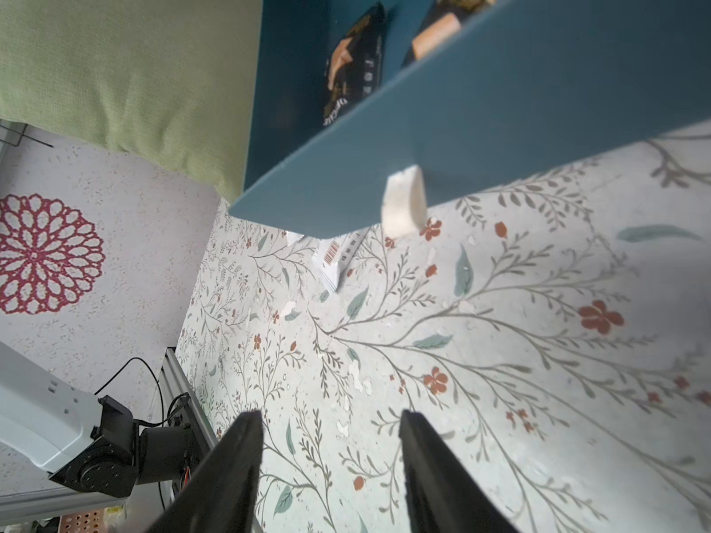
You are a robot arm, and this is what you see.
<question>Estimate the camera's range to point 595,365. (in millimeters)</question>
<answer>143</answer>
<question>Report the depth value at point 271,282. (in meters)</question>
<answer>0.378</answer>
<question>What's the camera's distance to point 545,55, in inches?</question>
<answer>2.7</answer>
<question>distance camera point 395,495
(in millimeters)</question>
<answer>193</answer>
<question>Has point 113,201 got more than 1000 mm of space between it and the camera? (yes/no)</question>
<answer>no</answer>
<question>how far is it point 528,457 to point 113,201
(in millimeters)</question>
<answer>757</answer>
